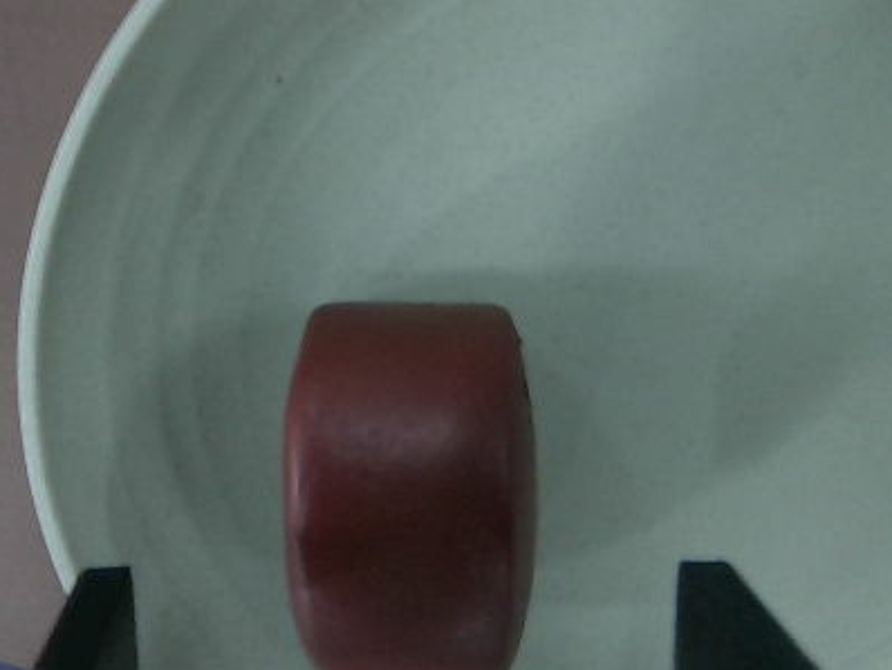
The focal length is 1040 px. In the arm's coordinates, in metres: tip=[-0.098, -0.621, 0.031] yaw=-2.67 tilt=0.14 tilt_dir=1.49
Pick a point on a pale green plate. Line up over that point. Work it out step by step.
Pale green plate: pixel (619, 34)
Going straight down, the gripper lands at: (400, 601)
Gap right in the picture ≈ 0.033 m
Gap up in the picture ≈ 0.085 m
Picture right, in the arm's axes = (cos(yaw), sin(yaw)) = (cos(-2.67), sin(-2.67)) = (-0.891, -0.454)
Picture up, in the arm's axes = (-sin(yaw), cos(yaw)) = (0.454, -0.891)
Move = gap right * picture right + gap up * picture up = 0.033 * (-0.891, -0.454) + 0.085 * (0.454, -0.891) = (0.009, -0.091) m
New position = tip + move = (-0.098, -0.621) + (0.009, -0.091) = (-0.089, -0.712) m
Distance to move = sqrt(0.009^2 + (-0.091)^2) = 0.091 m
Already lined up (within 0.02 m)? 0.091 >= 0.02, so no
